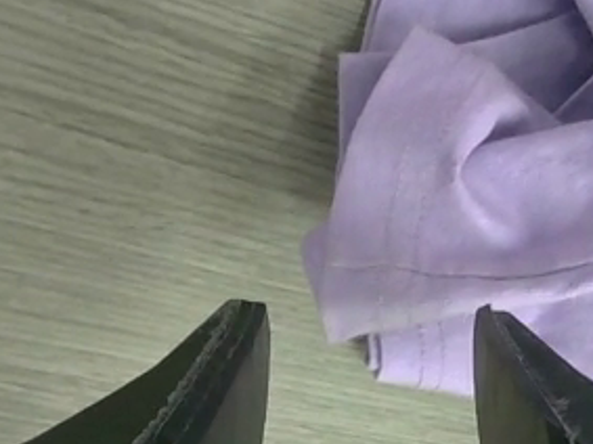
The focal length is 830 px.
From pixel <451, 63>, how far is pixel <330, 260>? (in metres) Answer in JSON.
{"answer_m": 0.055}
i need the depth for pixel <273, 287>
(in metres) Answer in JSON.
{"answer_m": 0.235}
distance camera pixel <330, 260>
(in metres) Answer in JSON.
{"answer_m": 0.198}
How far away from the viewer does pixel <279, 342> sit? (in metres) Answer in JSON.
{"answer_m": 0.239}
Which one is closer to the lens, pixel <451, 63> or pixel <76, 390>, in this image? Answer in JSON.
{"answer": "pixel <451, 63>"}
Find the distance between pixel <218, 258> and the camera. (in metres) Answer in JSON.
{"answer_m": 0.231}
Estimate the distance that separates pixel <273, 287> and pixel <279, 342>. (in metres) Answer in JSON.
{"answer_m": 0.017}
